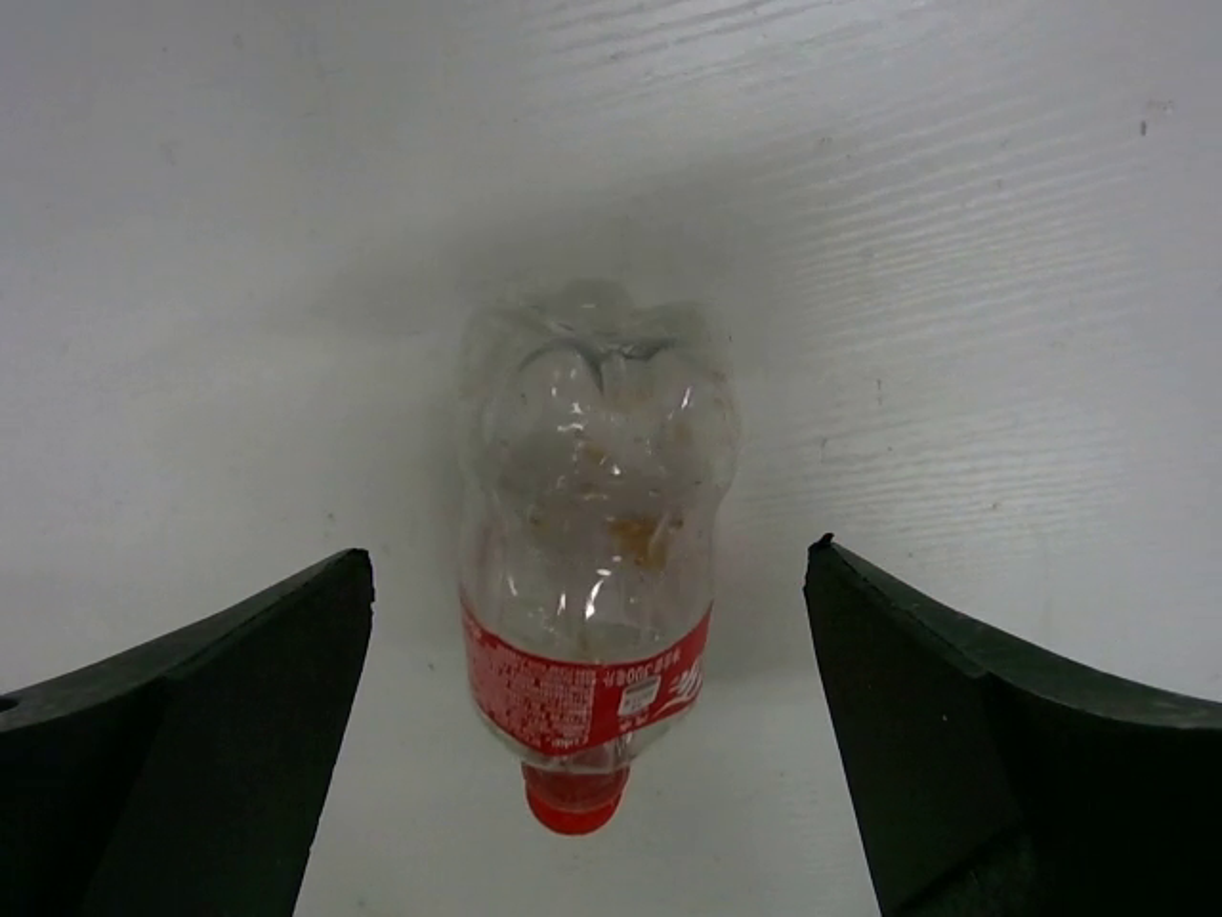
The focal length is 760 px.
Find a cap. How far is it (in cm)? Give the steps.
Position in the image: (569, 803)
Edges: (528, 798), (618, 802)
Span in the image = sqrt((618 - 528)^2 + (802 - 798)^2) = 90 px
Actual span: about 2.6 cm
Depth = focal length * actual span / span in the image = 760 * 2.6 / 90 = 22.0 cm
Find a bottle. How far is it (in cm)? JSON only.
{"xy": [596, 400], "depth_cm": 14.4}
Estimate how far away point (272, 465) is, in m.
0.22
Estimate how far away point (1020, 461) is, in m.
0.19
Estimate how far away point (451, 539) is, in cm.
22.0
